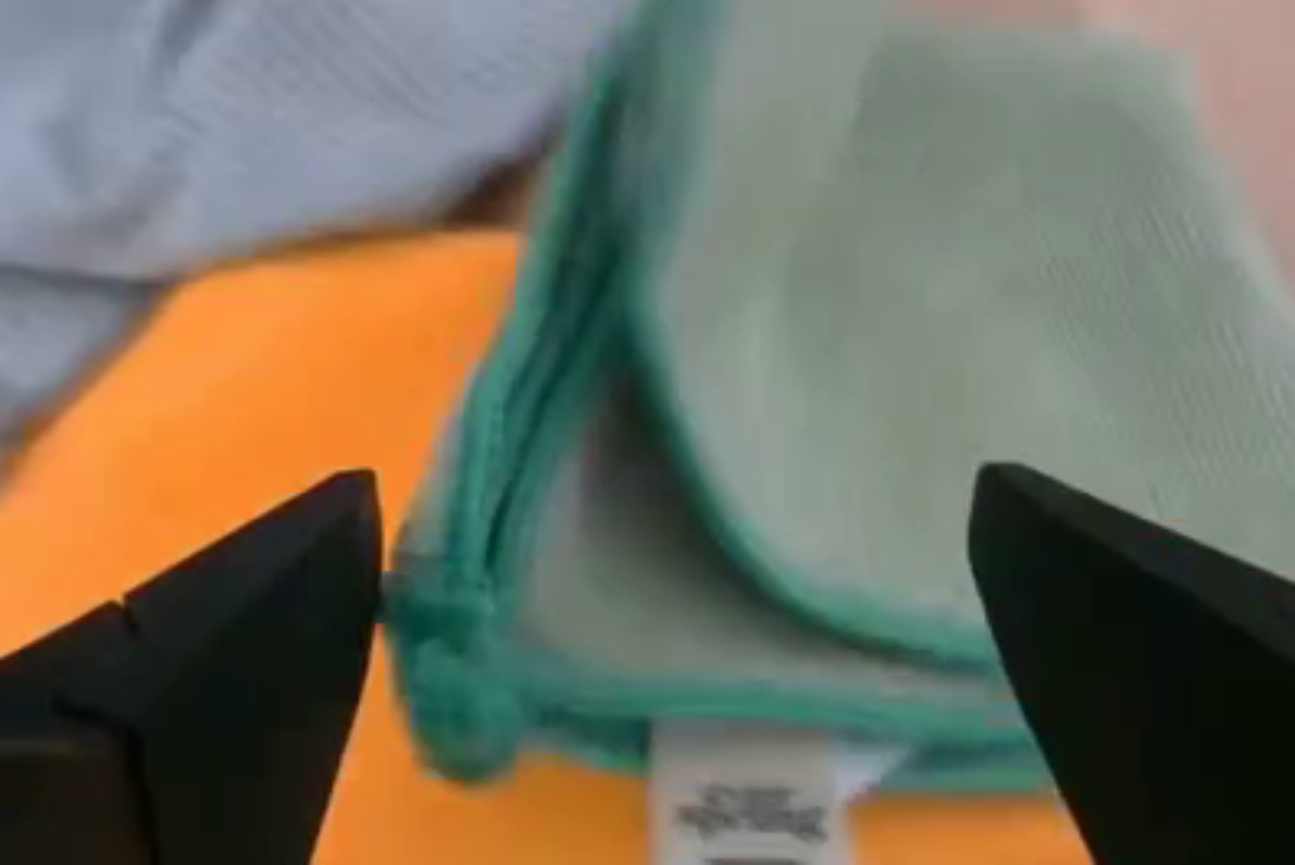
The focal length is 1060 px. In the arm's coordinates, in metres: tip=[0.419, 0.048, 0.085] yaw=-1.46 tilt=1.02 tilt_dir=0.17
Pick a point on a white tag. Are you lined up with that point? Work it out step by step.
White tag: at (774, 775)
Going straight down, the gripper lands at: (691, 765)
Gap right in the picture ≈ 0.012 m
Gap up in the picture ≈ -0.009 m
Picture right, in the arm's axes = (cos(yaw), sin(yaw)) = (cos(-1.46), sin(-1.46)) = (0.111, -0.994)
Picture up, in the arm's axes = (-sin(yaw), cos(yaw)) = (0.994, 0.111)
Move = gap right × picture right + gap up × picture up = 0.012 × (0.111, -0.994) + (-0.009) × (0.994, 0.111) = (-0.008, -0.013) m
Target = tip + move = (0.419, 0.048) + (-0.008, -0.013) = (0.411, 0.035) m
Length of the move = √((-0.008)² + (-0.013)²) = 0.015 m
Lined up (within 0.02 m)? 0.015 < 0.02, so yes
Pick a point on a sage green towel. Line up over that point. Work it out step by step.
Sage green towel: at (898, 269)
Going straight down, the gripper lands at: (691, 765)
Gap right in the picture ≈ 0.049 m
Gap up in the picture ≈ 0.091 m
Picture right, in the arm's axes = (cos(yaw), sin(yaw)) = (cos(-1.46), sin(-1.46)) = (0.111, -0.994)
Picture up, in the arm's axes = (-sin(yaw), cos(yaw)) = (0.994, 0.111)
Move = gap right × picture right + gap up × picture up = 0.049 × (0.111, -0.994) + 0.091 × (0.994, 0.111) = (0.096, -0.039) m
Target = tip + move = (0.419, 0.048) + (0.096, -0.039) = (0.515, 0.009) m
Length of the move = √(0.096² + (-0.039)²) = 0.104 m
Already lined up (within 0.02 m)? 0.104 ≥ 0.02, so no
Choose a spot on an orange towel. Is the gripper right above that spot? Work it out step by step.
Orange towel: at (288, 377)
Going straight down, the gripper lands at: (691, 765)
Gap right in the picture ≈ -0.081 m
Gap up in the picture ≈ 0.078 m
Picture right, in the arm's axes = (cos(yaw), sin(yaw)) = (cos(-1.46), sin(-1.46)) = (0.111, -0.994)
Picture up, in the arm's axes = (-sin(yaw), cos(yaw)) = (0.994, 0.111)
Move = gap right × picture right + gap up × picture up = -0.081 × (0.111, -0.994) + 0.078 × (0.994, 0.111) = (0.069, 0.089) m
Target = tip + move = (0.419, 0.048) + (0.069, 0.089) = (0.488, 0.137) m
Length of the move = √(0.069² + 0.089²) = 0.113 m
Lined up (within 0.02 m)? 0.113 ≥ 0.02, so no
